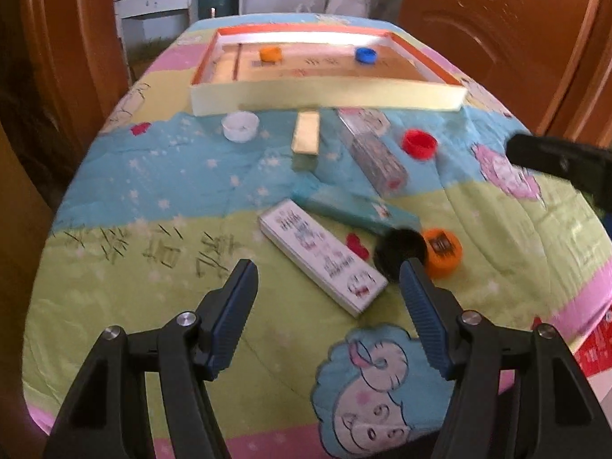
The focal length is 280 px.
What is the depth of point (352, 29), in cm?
40.8
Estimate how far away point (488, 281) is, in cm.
14.9
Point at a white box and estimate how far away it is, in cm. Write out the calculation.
Position in the image: (322, 257)
Edge pixels: (304, 273), (335, 236)
Apparent span = sqrt((335 - 304)**2 + (273 - 236)**2) = 48 px
Actual span ~ 2.6 cm
Distance from the camera = focal length * actual span / apparent span = 280 * 2.6 / 48 = 15.2 cm
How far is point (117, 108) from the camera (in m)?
0.230
